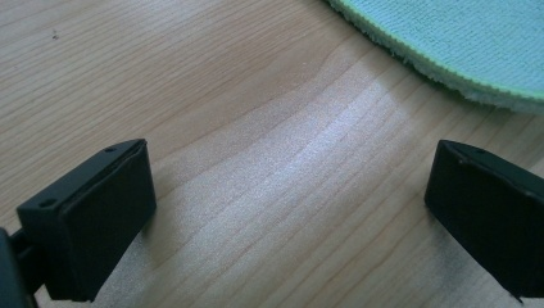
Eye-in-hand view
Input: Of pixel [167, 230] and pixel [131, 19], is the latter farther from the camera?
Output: yes
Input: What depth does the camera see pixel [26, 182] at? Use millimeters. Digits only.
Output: 97
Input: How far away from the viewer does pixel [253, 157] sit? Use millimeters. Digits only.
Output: 102
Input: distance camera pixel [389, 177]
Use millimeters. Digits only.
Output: 100
